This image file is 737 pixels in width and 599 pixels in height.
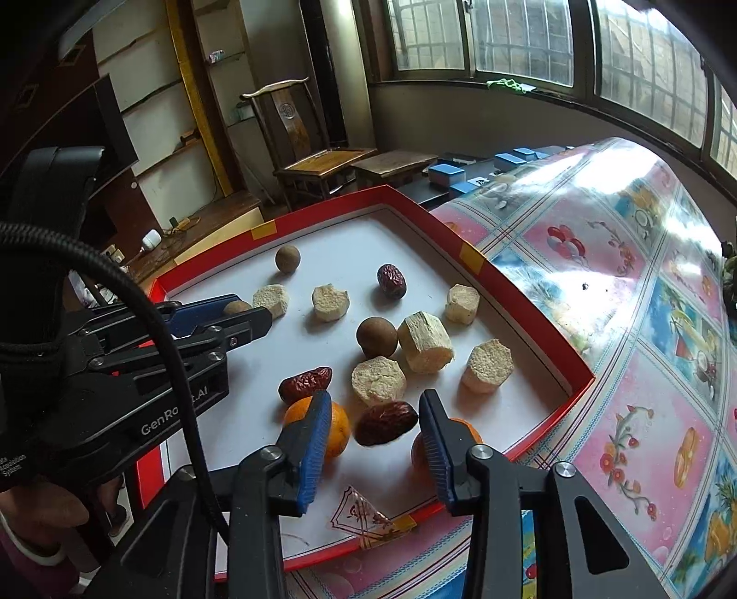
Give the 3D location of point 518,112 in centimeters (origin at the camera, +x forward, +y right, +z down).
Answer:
(89.2, 68.0, -99.0)

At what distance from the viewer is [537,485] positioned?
61 millimetres

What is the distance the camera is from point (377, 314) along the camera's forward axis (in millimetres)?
197

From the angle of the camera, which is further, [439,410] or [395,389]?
[395,389]

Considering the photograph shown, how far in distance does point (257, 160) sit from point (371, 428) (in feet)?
6.429

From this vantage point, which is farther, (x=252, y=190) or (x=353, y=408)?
(x=252, y=190)

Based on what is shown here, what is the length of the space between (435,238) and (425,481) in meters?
0.190

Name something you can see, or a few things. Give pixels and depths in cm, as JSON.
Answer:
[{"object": "red date", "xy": [386, 429], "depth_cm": 11.5}]

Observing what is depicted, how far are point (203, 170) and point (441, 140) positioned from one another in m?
1.506

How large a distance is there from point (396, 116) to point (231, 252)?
69.92 inches

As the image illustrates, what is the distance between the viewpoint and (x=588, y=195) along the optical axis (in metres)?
0.235

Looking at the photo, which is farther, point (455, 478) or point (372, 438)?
point (372, 438)

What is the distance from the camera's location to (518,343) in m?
0.174

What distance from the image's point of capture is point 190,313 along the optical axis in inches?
5.73

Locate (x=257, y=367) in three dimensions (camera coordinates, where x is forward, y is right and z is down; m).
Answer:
(0.178, -0.076, 0.026)

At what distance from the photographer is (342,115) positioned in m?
1.348

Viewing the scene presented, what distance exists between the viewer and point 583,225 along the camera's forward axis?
0.227 m

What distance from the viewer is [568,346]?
0.139 m
